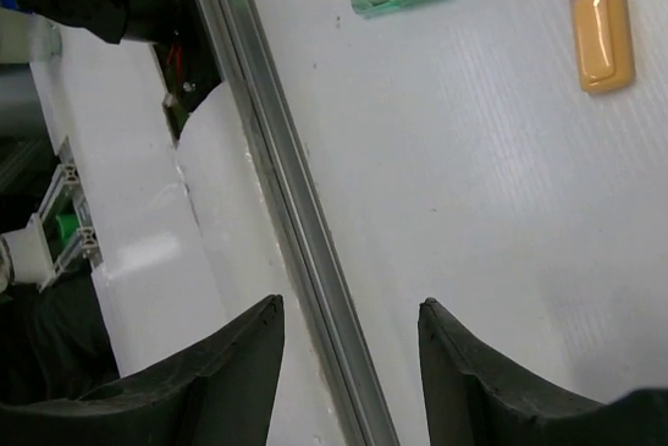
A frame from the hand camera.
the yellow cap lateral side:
right
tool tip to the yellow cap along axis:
13.6 cm
